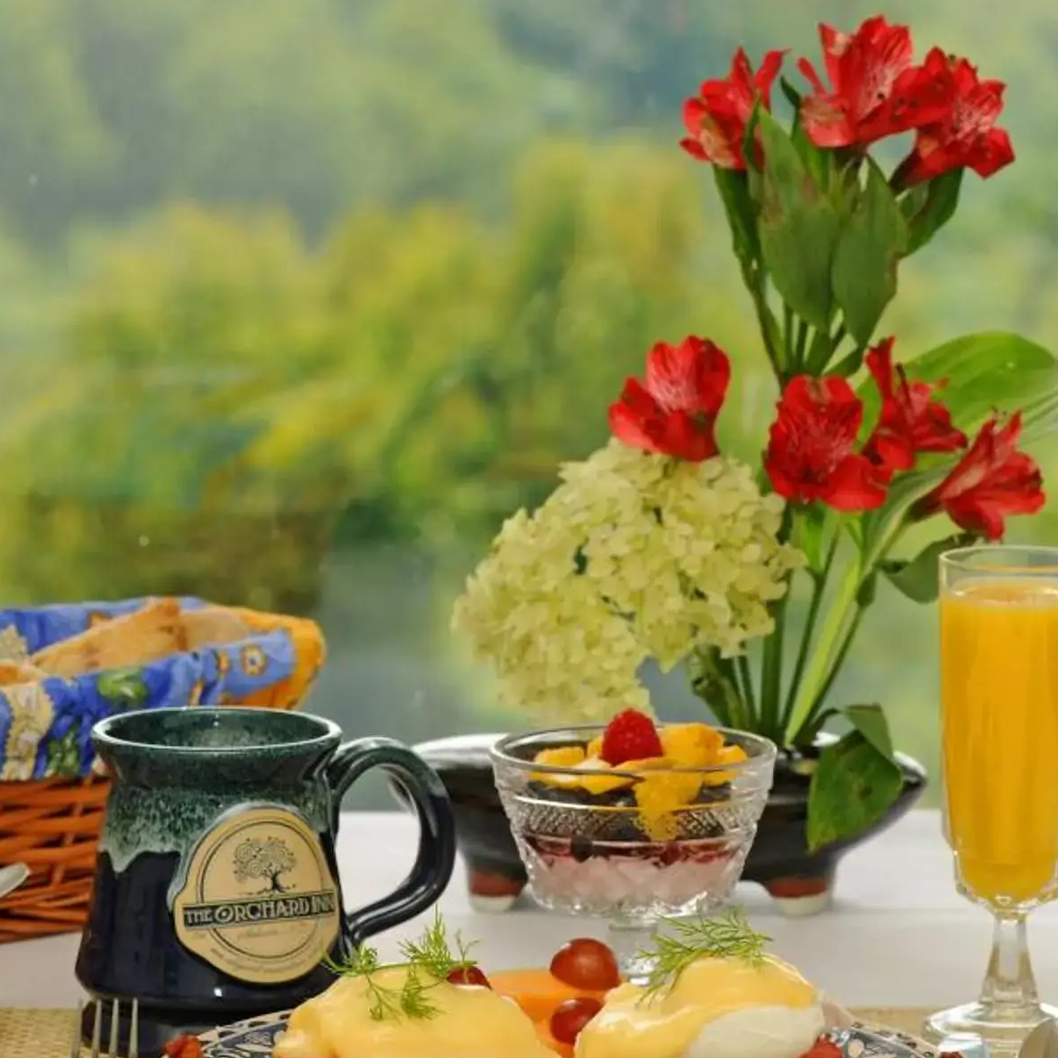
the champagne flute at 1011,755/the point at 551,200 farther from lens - The point at 551,200
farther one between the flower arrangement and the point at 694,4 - The point at 694,4
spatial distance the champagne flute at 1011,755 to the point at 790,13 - 2.2 feet
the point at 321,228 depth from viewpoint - 7.1 feet
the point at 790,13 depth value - 7.1 feet
